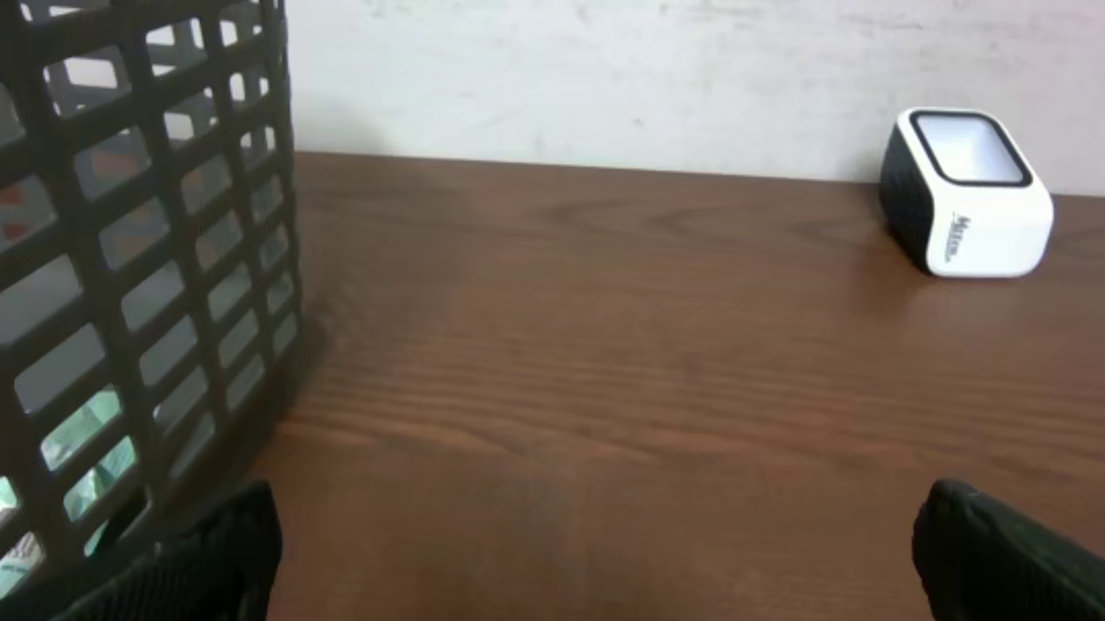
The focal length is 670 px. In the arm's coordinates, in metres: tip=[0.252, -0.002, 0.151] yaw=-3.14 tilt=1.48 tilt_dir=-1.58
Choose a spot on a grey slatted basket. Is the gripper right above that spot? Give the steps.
Grey slatted basket: at (118, 286)
Spot straight below the gripper: below the image
Gap right in the image ~ -0.138 m
Gap up in the image ~ 0.100 m
Image right, in the arm's axes = (cos(yaw), sin(yaw)) = (cos(-3.14), sin(-3.14)) = (-1.000, -0.002)
Image up, in the arm's axes = (-sin(yaw), cos(yaw)) = (0.002, -1.000)
Move = gap right * image right + gap up * image up = -0.138 * (-1.000, -0.002) + 0.100 * (0.002, -1.000) = (0.138, -0.100) m
New position = tip + move = (0.252, -0.002) + (0.138, -0.100) = (0.390, -0.102) m
Length of the move = sqrt(0.138**2 + (-0.100)**2) = 0.170 m
Lined up (within 0.02 m)? 0.170 >= 0.02, so no
